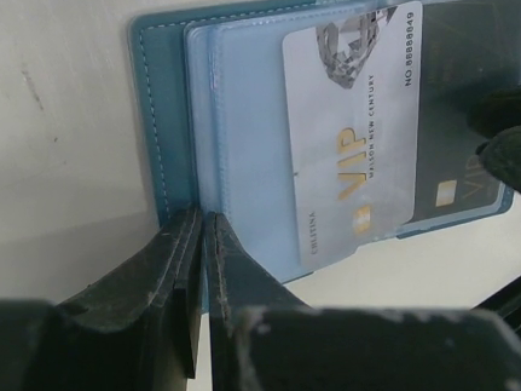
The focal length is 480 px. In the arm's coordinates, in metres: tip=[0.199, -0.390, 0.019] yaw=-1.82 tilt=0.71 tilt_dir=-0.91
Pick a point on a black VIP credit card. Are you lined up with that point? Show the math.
Black VIP credit card: at (474, 39)
Spot straight below the gripper: (194, 208)
Error right in the picture ≈ 0.100 m
Error up in the picture ≈ 0.052 m
Picture right, in the arm's axes = (cos(yaw), sin(yaw)) = (cos(-1.82), sin(-1.82)) = (-0.247, -0.969)
Picture up, in the arm's axes = (-sin(yaw), cos(yaw)) = (0.969, -0.247)
Move = error right × picture right + error up × picture up = 0.100 × (-0.247, -0.969) + 0.052 × (0.969, -0.247) = (0.026, -0.110) m
New position = tip + move = (0.199, -0.390) + (0.026, -0.110) = (0.225, -0.500) m
Length of the move = √(0.026² + (-0.110)²) = 0.113 m
Lined up (within 0.02 m)? 0.113 ≥ 0.02, so no
